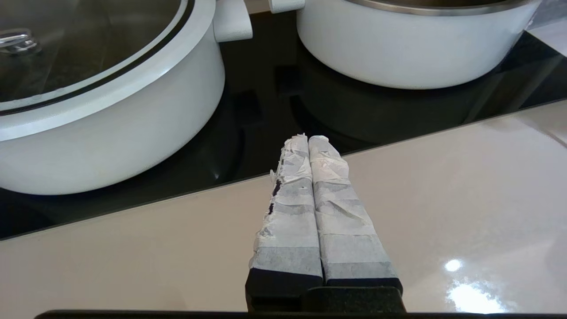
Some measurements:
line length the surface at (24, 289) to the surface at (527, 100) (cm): 58.8
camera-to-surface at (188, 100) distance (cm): 29.4
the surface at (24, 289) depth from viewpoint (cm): 25.2
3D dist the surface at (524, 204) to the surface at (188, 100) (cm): 35.5
